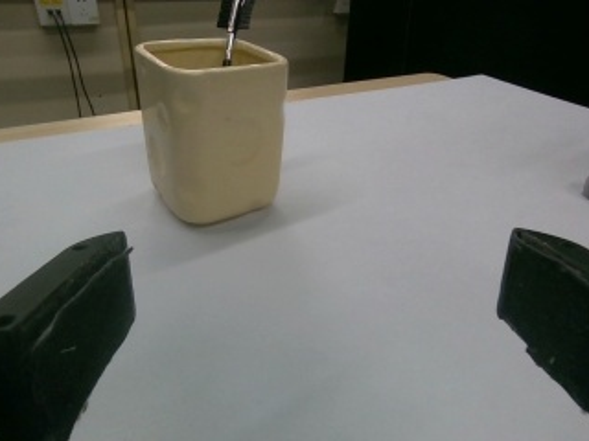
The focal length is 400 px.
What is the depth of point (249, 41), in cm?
162.7
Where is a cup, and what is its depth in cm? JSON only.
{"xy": [212, 129], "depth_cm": 24.0}
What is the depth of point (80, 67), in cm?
131.5
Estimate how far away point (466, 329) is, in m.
0.22
